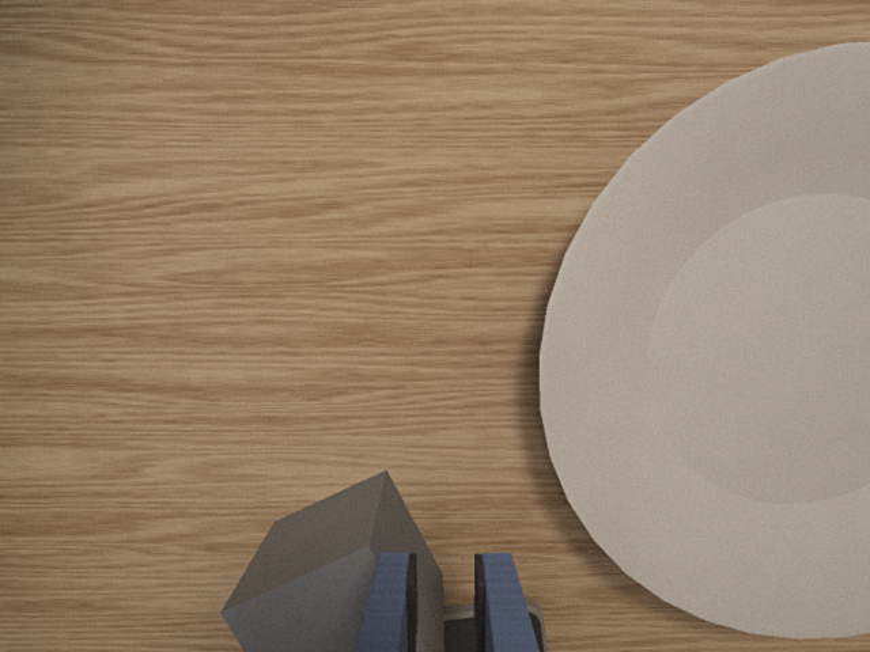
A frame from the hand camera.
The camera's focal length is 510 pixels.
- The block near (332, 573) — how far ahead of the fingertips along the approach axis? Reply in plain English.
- To be level with the block near (332, 573), the gripper must still advance 1.3 cm.
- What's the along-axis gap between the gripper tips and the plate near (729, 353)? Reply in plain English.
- Ignoring sideways offset, the plate near (729, 353) is ahead of the fingertips along the tool axis by 6.9 cm.
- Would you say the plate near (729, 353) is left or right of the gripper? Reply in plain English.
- To grasp the plate near (729, 353), the jaws have to slide right.
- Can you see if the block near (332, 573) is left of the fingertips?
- Yes.
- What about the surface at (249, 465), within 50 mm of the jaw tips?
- No.
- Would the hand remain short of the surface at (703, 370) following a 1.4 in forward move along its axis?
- Yes.
